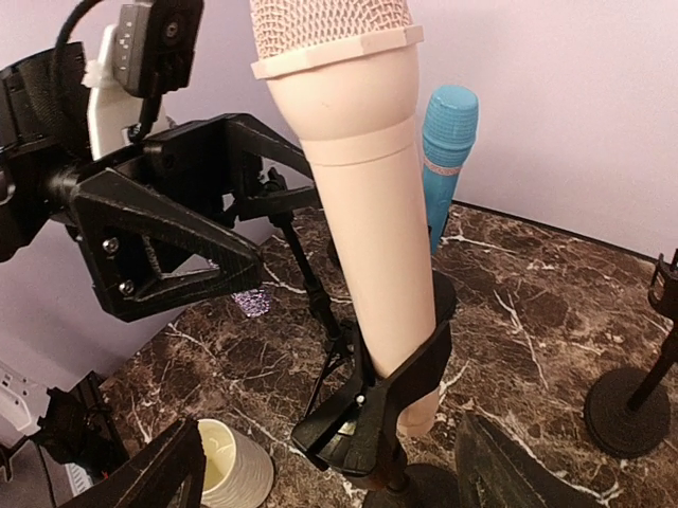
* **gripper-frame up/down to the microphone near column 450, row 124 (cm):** up by 6.8
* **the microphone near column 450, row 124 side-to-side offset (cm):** right by 9.0
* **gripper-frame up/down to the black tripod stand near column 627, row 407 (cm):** down by 18.3
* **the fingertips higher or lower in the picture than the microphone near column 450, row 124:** lower
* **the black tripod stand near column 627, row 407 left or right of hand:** right
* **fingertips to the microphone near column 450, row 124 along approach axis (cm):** 20.7
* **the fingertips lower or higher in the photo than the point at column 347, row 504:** higher
